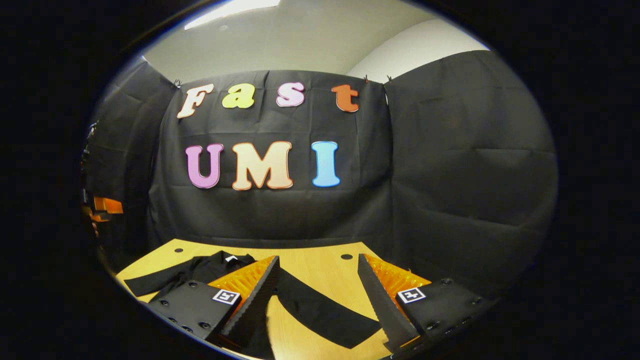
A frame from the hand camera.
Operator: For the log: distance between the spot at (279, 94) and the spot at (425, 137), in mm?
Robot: 982 mm
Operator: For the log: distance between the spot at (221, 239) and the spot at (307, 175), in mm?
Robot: 707 mm
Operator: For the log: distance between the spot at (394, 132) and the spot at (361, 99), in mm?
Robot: 380 mm
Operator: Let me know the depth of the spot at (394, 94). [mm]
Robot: 924 mm
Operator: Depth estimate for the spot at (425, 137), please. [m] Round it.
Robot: 0.76 m
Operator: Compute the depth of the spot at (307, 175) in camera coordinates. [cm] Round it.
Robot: 95 cm
